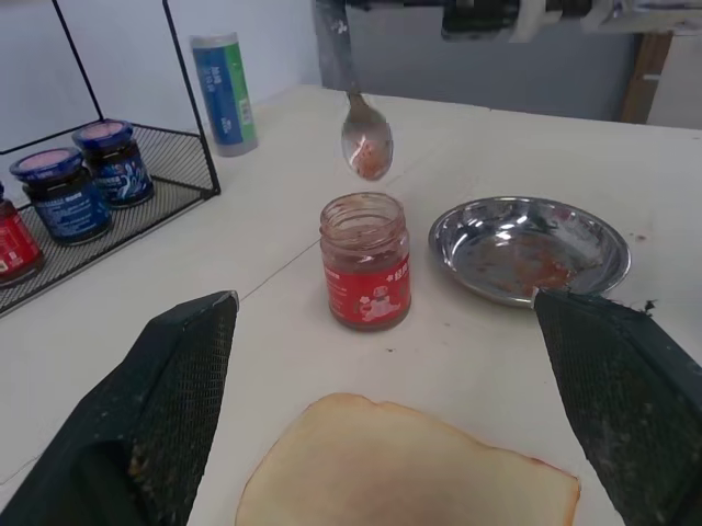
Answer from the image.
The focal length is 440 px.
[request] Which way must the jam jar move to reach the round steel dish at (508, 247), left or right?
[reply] right
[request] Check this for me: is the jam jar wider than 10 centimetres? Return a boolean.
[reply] false
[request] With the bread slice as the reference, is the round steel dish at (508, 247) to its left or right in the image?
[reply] right
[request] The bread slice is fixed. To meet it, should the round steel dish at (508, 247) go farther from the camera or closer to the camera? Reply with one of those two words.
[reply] closer
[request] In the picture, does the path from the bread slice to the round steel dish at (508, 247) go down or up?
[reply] up
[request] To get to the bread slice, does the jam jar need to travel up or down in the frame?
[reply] down
